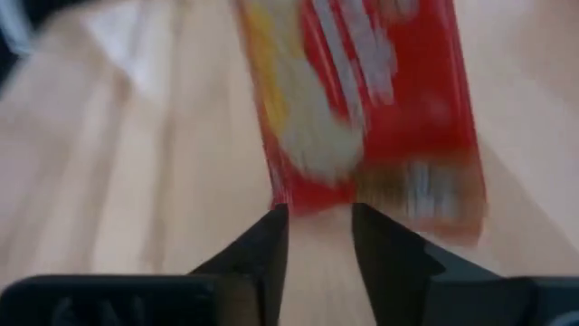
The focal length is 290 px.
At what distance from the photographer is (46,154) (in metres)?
0.257

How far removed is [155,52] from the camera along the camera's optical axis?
1.038 ft

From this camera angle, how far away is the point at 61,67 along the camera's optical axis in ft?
1.172

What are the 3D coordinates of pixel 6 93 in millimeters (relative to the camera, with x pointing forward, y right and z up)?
(352, -345, 86)

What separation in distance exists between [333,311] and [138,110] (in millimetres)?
233

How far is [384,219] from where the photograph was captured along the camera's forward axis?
89mm

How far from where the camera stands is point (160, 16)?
36.9cm

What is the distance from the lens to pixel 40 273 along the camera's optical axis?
0.621 feet

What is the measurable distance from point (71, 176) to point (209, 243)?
15.0 cm

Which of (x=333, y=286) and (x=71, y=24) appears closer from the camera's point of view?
(x=333, y=286)

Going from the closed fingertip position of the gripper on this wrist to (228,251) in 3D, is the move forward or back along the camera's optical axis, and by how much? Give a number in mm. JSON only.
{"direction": "back", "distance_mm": 41}

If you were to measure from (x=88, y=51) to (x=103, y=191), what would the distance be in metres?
0.255

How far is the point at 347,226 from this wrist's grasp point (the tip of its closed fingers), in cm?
4.8

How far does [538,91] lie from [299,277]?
172mm

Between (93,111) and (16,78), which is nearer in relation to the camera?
(93,111)

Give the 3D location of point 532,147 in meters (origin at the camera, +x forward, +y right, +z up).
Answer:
(0.150, 0.126, 0.009)

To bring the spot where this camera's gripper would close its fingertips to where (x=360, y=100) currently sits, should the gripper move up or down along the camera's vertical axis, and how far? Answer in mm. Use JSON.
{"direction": "up", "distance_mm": 42}

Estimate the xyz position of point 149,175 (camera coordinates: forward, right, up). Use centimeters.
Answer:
(20.9, -10.2, -0.8)

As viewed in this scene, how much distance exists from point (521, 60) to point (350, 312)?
18.7 cm

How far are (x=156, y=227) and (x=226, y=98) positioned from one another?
0.372ft

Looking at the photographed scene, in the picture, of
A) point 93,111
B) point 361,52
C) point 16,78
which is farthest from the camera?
point 16,78

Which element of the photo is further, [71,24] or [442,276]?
[71,24]

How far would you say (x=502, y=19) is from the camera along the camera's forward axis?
0.210m

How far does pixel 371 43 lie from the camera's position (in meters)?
0.099

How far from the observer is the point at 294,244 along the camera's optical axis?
152 millimetres

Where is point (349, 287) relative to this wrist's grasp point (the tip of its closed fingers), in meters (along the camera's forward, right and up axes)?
(0.025, 0.016, -0.038)

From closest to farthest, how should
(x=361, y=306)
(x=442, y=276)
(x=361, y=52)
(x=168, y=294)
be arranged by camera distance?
1. (x=168, y=294)
2. (x=442, y=276)
3. (x=361, y=52)
4. (x=361, y=306)
